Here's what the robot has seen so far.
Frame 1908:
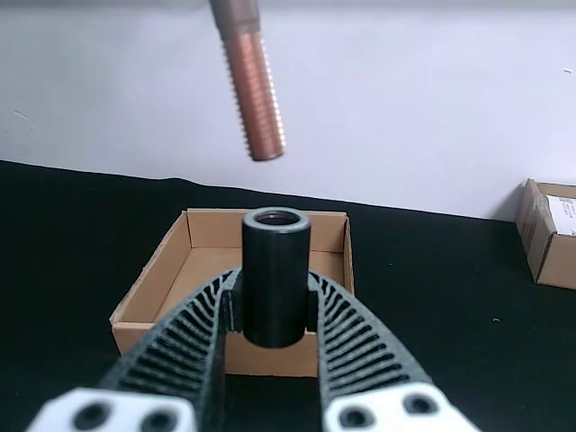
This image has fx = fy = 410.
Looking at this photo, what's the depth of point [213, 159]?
roughly 47.8 cm
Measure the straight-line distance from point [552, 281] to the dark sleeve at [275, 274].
roughly 31.4 cm
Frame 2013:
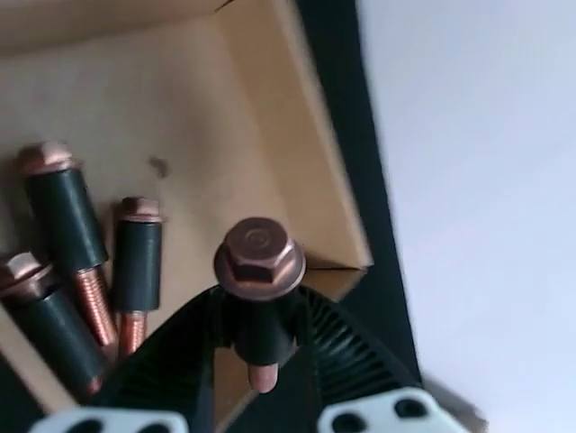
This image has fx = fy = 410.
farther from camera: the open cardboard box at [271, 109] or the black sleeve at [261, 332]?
the open cardboard box
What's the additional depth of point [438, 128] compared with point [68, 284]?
roughly 10.6 cm
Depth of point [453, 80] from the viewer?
roughly 24.3 cm
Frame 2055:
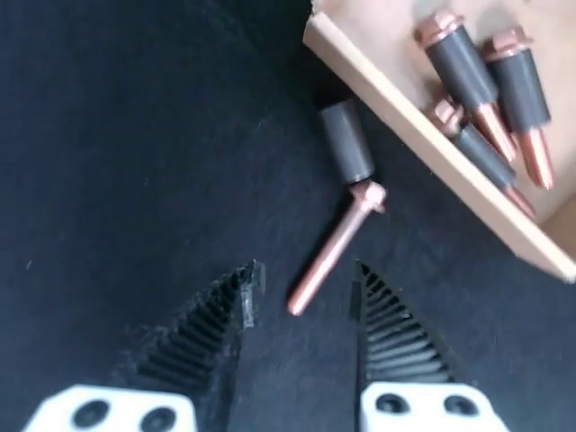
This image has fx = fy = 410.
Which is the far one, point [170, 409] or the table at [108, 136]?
the table at [108, 136]
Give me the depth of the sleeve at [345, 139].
roughly 19.0 cm
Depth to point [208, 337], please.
roughly 9.7 cm
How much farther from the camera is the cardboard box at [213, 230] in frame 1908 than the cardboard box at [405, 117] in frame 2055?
23.1 cm
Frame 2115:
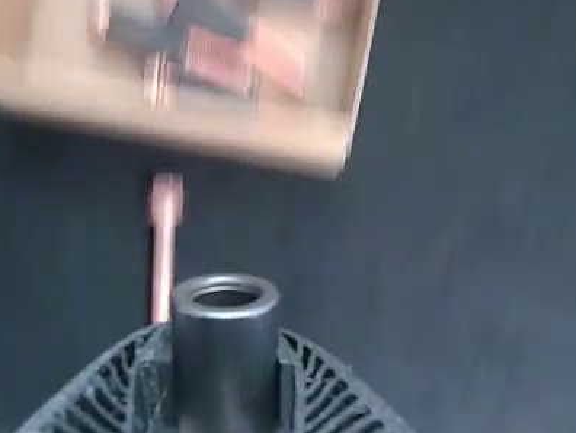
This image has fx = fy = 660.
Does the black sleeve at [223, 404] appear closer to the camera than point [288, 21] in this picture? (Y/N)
Y
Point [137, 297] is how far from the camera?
roughly 30.6 cm
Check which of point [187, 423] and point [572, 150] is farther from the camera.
point [572, 150]
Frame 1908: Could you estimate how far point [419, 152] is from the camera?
roughly 41.3 cm
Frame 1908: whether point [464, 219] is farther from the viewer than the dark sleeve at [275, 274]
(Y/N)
Y
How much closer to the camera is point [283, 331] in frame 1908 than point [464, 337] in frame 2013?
17.5 cm
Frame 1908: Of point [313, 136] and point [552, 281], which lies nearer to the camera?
point [552, 281]
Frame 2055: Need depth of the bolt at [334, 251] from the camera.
roughly 20.4 cm
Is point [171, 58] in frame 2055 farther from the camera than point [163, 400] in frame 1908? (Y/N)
Y
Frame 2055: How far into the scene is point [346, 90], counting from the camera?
roughly 20.2 cm
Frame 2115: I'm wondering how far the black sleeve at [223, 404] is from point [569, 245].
roughly 24.4 cm
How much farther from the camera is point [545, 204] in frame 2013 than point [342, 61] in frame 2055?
7.4 cm
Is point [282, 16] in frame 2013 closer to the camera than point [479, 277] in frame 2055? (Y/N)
Y
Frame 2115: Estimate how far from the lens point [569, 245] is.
roughly 31.6 cm
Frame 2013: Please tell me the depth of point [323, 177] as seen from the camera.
roughly 21.3 cm
